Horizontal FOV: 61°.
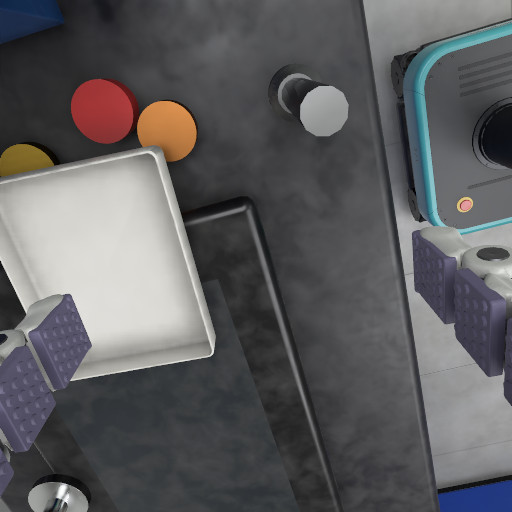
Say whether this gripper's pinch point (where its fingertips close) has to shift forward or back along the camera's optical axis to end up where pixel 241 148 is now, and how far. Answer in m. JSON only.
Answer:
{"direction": "forward", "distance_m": 0.391}

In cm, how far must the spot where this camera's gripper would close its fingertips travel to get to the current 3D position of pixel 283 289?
47.7

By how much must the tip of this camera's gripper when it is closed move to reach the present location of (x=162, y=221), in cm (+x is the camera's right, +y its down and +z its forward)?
(-11.3, -5.5, 38.8)

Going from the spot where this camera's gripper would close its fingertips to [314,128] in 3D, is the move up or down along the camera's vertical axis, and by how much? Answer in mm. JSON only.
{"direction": "up", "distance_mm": 106}

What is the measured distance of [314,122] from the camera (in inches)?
12.45

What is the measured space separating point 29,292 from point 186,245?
21.8 centimetres

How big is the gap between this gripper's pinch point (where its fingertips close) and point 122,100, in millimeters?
413

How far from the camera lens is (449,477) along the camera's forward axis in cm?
209.5

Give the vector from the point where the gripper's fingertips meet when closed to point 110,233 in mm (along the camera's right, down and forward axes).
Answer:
(-180, -40, 394)

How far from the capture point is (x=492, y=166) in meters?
1.225

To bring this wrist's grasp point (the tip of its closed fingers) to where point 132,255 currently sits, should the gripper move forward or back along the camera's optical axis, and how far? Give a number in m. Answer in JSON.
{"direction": "forward", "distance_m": 0.407}

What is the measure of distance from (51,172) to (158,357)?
0.912 feet

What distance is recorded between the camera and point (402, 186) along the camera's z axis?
1.497 m

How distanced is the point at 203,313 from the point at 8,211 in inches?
10.67

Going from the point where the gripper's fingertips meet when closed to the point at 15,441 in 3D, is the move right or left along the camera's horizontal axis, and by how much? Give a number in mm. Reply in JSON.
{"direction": "left", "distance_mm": 58}

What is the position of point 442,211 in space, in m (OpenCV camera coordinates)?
(0.557, -0.133, 1.284)

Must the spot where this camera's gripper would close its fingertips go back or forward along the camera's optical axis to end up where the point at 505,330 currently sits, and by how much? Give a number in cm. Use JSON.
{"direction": "back", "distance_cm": 4.6}

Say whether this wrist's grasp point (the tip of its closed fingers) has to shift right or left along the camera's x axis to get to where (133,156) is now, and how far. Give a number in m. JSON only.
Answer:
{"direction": "left", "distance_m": 0.139}

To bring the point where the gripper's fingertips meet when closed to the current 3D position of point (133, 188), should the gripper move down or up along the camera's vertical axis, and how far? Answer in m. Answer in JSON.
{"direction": "up", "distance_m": 0.094}

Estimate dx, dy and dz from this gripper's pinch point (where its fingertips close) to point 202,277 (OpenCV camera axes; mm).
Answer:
(-67, 17, 425)
